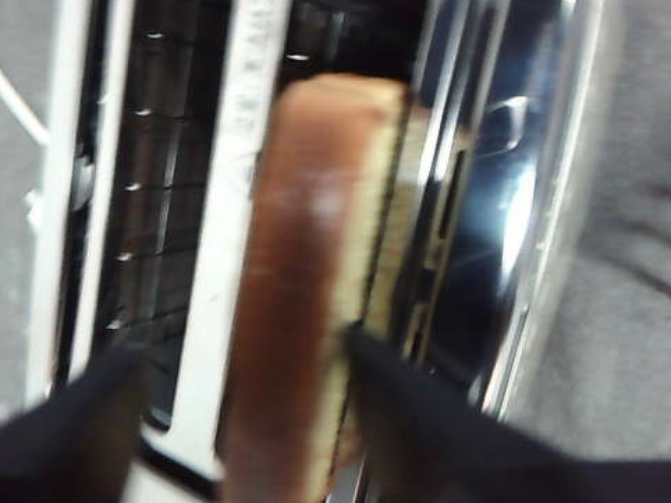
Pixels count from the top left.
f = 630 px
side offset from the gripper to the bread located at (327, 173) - 0.015 m right
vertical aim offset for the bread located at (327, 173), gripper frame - 0.034 m up
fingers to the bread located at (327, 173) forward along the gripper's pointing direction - 0.018 m
